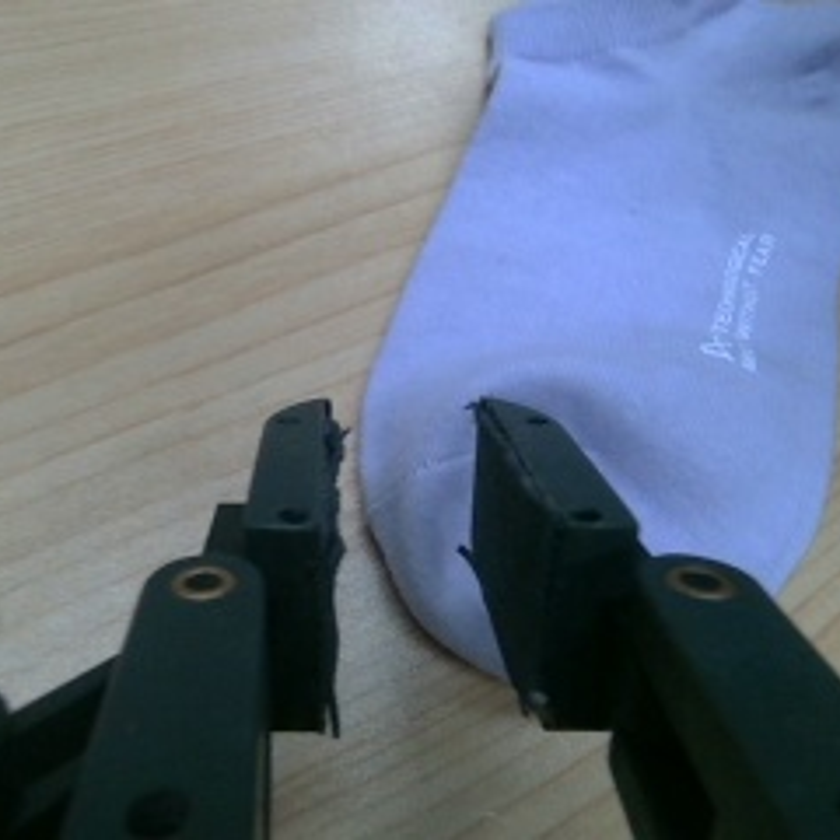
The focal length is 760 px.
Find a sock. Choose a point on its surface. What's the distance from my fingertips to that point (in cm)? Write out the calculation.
Where the fingertips would meet: pixel (390, 470), depth ≈ 11.4 cm
Sock: pixel (621, 295), depth ≈ 14.5 cm
Ahead = object depth - fingertip depth = 14.5 - 11.4 = 3.1 cm
Right of the fingertips ≈ 4.7 cm
Down from the fingertips ≈ -3.1 cm
Total distance = √(ahead² + right² + down²) = √(3.1² + 4.7² + (-3.1)²) = 6.4 cm
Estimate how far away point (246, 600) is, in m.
0.07
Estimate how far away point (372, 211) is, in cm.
16.2
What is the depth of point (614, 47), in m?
0.18
